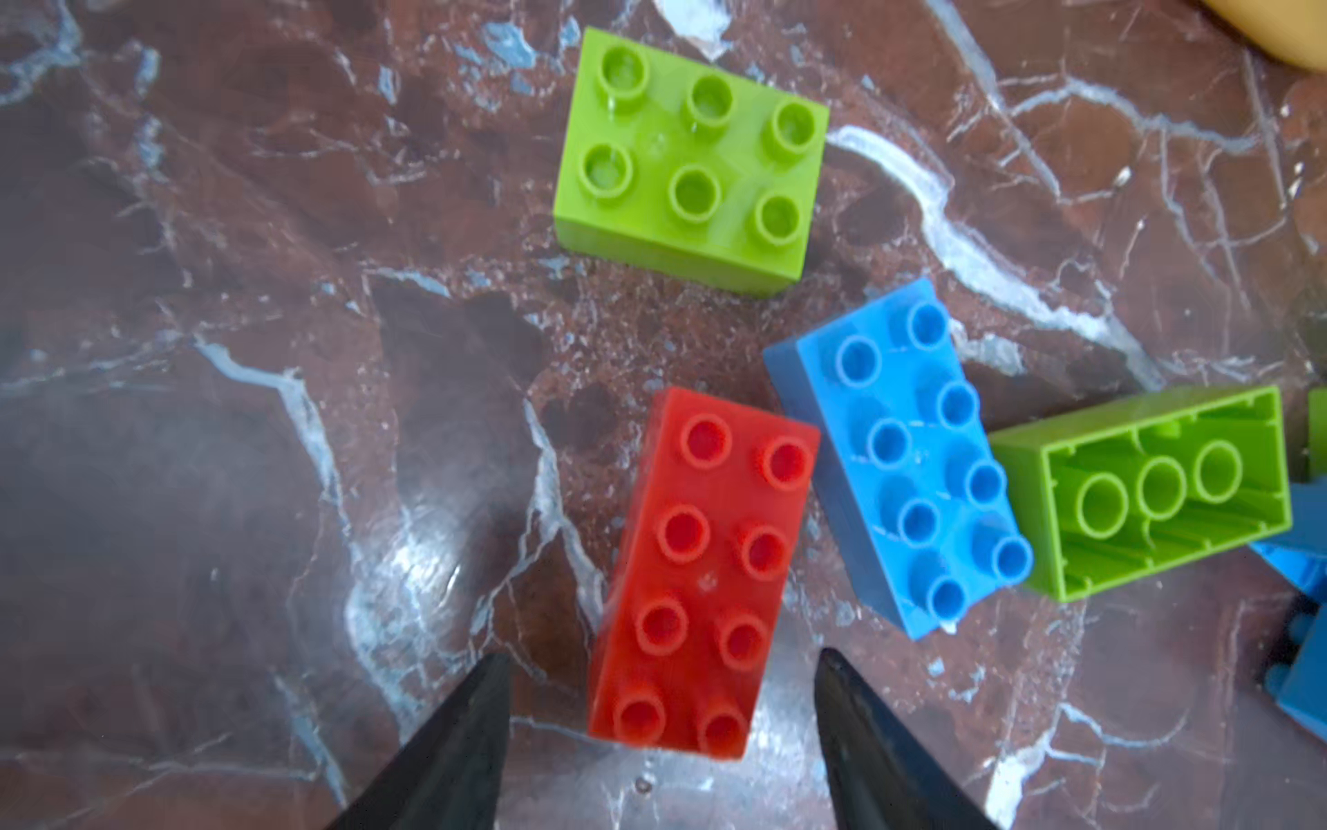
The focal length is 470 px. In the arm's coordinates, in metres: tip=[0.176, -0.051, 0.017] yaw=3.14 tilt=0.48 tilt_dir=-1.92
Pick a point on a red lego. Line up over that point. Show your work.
Red lego: at (703, 575)
Spot straight below the gripper: (657, 682)
Error right in the picture ≈ 0.008 m
Error up in the picture ≈ 0.023 m
Picture right, in the arm's axes = (cos(yaw), sin(yaw)) = (cos(3.14), sin(3.14)) = (-1.000, 0.002)
Picture up, in the arm's axes = (-sin(yaw), cos(yaw)) = (-0.002, -1.000)
Move = error right × picture right + error up × picture up = 0.008 × (-1.000, 0.002) + 0.023 × (-0.002, -1.000) = (-0.008, -0.023) m
New position = tip + move = (0.176, -0.051) + (-0.008, -0.023) = (0.168, -0.074) m
Distance to move = √((-0.008)² + (-0.023)²) = 0.024 m
Lined up before moving (within 0.02 m)? 0.024 ≥ 0.02, so no
